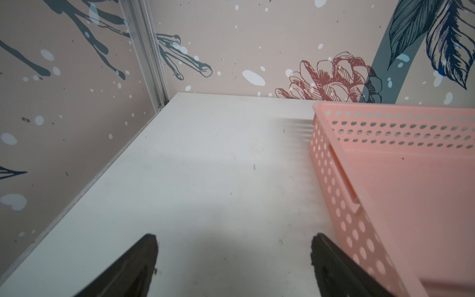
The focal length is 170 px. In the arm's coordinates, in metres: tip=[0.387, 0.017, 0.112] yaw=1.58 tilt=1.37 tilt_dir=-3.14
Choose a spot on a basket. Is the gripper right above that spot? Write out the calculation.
Basket: at (359, 231)
Where the gripper would land: (235, 292)
Gap right in the picture ≈ 0.113 m
Gap up in the picture ≈ 0.029 m
Picture right, in the arm's axes = (cos(yaw), sin(yaw)) = (cos(1.58), sin(1.58)) = (-0.009, 1.000)
Picture up, in the arm's axes = (-sin(yaw), cos(yaw)) = (-1.000, -0.009)
Move = gap right * picture right + gap up * picture up = 0.113 * (-0.009, 1.000) + 0.029 * (-1.000, -0.009) = (-0.030, 0.113) m
Target = tip + move = (0.387, 0.017) + (-0.030, 0.113) = (0.357, 0.130) m
Distance to move = sqrt((-0.030)^2 + 0.113^2) = 0.117 m
Lined up (within 0.02 m)? 0.117 >= 0.02, so no
